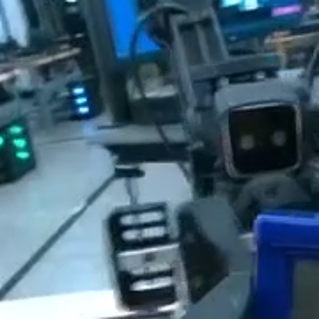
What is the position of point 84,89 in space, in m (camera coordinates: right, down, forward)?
(-0.703, -0.686, 6.045)

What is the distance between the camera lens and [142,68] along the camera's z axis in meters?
1.043

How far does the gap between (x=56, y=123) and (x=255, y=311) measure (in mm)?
5987

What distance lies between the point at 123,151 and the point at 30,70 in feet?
15.260

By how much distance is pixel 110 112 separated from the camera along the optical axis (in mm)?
1151

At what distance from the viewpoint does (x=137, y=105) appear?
1125 millimetres

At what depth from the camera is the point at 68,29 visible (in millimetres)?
5858

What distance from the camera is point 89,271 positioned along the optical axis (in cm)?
300.0

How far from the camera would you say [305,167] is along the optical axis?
12.67 inches

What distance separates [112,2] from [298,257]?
3.027 feet

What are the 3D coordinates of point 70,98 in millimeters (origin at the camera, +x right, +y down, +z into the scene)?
(-832, -591, 6003)

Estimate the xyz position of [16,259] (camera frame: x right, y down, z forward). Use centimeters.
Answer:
(-75.7, 55.5, 337.3)

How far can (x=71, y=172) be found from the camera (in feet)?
16.144

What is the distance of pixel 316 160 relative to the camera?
1.067 ft

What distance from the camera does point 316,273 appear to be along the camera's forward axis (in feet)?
0.316
